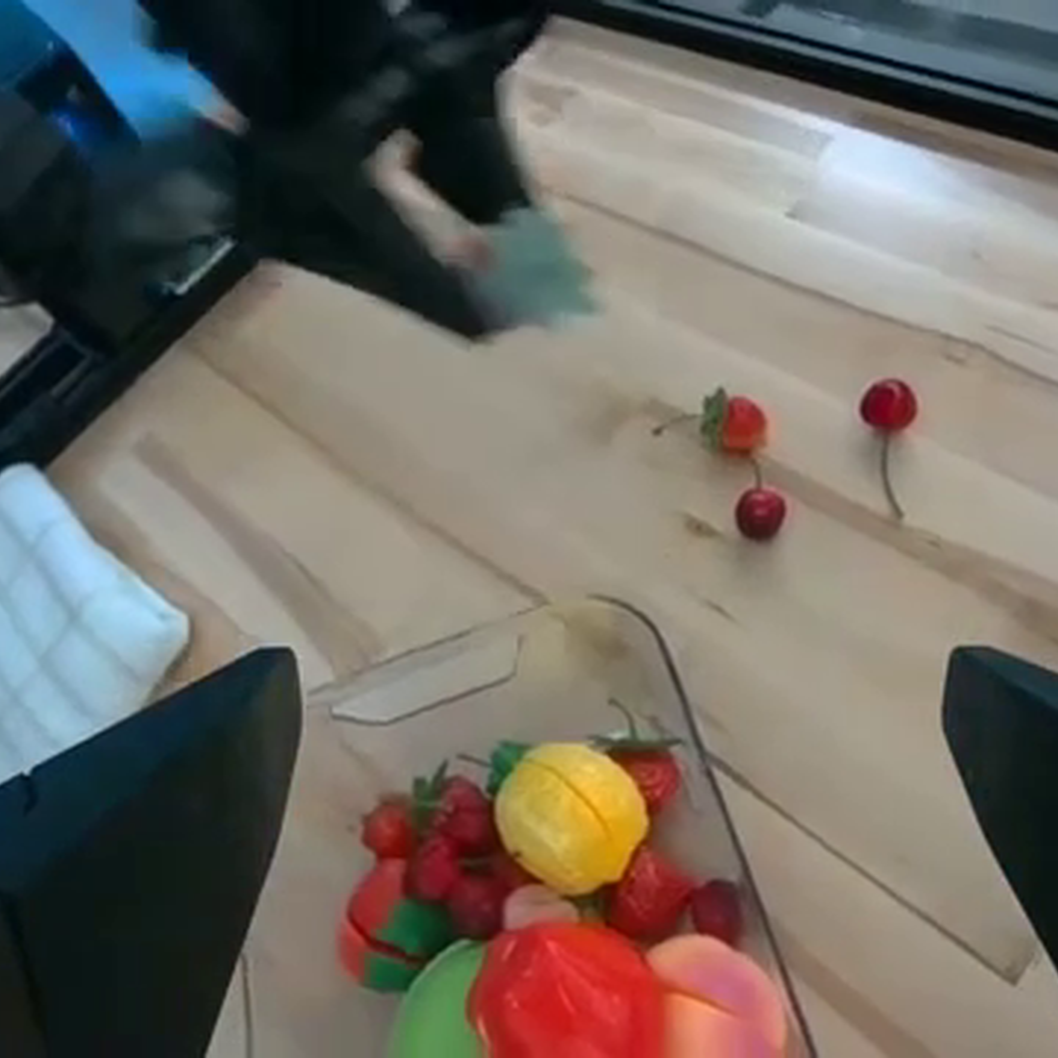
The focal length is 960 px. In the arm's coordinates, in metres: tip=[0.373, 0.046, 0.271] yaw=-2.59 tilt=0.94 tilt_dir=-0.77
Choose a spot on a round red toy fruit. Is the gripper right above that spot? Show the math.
Round red toy fruit: pixel (762, 504)
Spot straight below the gripper: (841, 959)
Offset right in the image ≈ -0.007 m
Offset up in the image ≈ 0.181 m
Image right, in the arm's axes = (cos(yaw), sin(yaw)) = (cos(-2.59), sin(-2.59)) = (-0.852, -0.524)
Image up, in the arm's axes = (-sin(yaw), cos(yaw)) = (0.524, -0.852)
Move = offset right × image right + offset up × image up = -0.007 × (-0.852, -0.524) + 0.181 × (0.524, -0.852) = (0.101, -0.151) m
Goal = tip + move = (0.373, 0.046) + (0.101, -0.151) = (0.474, -0.105) m
Length of the move = √(0.101² + (-0.151)²) = 0.182 m
Lined up (within 0.02 m)? 0.182 ≥ 0.02, so no
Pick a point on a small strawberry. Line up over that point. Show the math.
Small strawberry: pixel (392, 841)
Spot straight below the gripper: (841, 959)
Offset right in the image ≈ -0.163 m
Offset up in the image ≈ 0.044 m
Image right, in the arm's axes = (cos(yaw), sin(yaw)) = (cos(-2.59), sin(-2.59)) = (-0.852, -0.524)
Image up, in the arm's axes = (-sin(yaw), cos(yaw)) = (0.524, -0.852)
Move = offset right × image right + offset up × image up = -0.163 × (-0.852, -0.524) + 0.044 × (0.524, -0.852) = (0.162, 0.048) m
Goal = tip + move = (0.373, 0.046) + (0.162, 0.048) = (0.535, 0.094) m
Length of the move = √(0.162² + 0.048²) = 0.169 m
Lined up before moving (within 0.02 m)? 0.169 ≥ 0.02, so no
